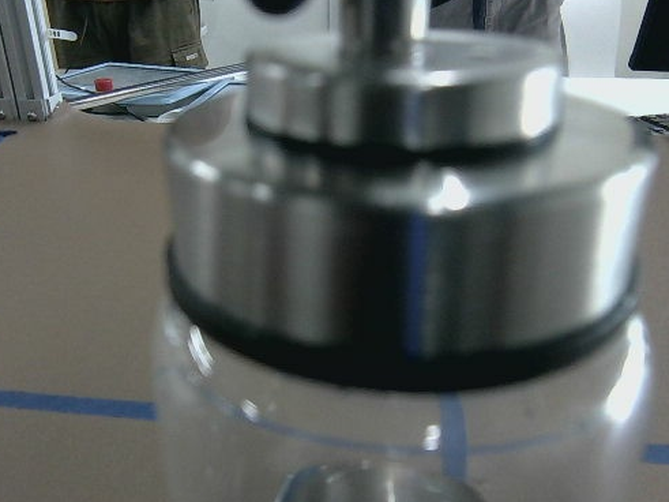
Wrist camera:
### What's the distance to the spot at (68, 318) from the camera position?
I'd say 32.3 centimetres.

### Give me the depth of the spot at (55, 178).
Roughly 49.0 centimetres.

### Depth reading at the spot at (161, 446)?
Its depth is about 24.7 centimetres.

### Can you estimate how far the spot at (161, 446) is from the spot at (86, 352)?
Roughly 7.7 centimetres in a straight line.

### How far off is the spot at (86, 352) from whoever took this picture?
Somewhere near 29.8 centimetres.

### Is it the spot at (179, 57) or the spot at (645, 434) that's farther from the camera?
The spot at (179, 57), it's more distant.

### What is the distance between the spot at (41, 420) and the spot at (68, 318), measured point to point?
roughly 7.7 centimetres

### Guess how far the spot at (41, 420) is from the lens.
Roughly 25.7 centimetres from the viewpoint.

